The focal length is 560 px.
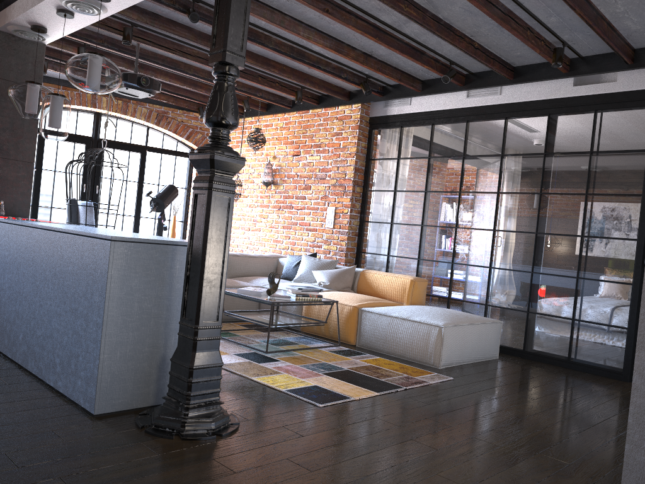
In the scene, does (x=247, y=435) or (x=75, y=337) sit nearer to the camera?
(x=247, y=435)

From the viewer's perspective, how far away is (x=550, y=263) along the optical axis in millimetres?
5171

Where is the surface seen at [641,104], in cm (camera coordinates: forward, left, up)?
(471, -269, 119)

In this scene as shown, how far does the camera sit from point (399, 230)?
638 cm

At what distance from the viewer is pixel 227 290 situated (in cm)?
473

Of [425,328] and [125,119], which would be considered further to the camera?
[125,119]

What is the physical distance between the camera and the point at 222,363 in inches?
104

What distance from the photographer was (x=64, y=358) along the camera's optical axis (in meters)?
2.83

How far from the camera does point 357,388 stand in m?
3.53

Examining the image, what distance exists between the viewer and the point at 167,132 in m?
8.39

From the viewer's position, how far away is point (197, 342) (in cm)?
254

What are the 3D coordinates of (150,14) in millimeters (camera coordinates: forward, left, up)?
(4815, 1480, 1994)

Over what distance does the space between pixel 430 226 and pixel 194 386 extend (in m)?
4.06

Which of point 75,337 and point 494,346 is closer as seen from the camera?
point 75,337

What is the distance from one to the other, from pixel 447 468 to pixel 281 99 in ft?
18.9

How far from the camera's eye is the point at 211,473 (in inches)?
83.2

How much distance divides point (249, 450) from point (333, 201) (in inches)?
185

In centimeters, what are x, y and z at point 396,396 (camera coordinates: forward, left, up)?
(347, -46, -94)

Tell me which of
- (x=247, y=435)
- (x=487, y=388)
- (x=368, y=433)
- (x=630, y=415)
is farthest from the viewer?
(x=487, y=388)

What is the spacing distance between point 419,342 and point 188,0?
3323 mm

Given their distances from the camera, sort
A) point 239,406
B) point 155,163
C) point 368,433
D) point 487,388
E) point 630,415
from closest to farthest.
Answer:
point 630,415, point 368,433, point 239,406, point 487,388, point 155,163

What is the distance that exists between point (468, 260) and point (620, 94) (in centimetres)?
203

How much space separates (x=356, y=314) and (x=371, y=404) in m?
1.80
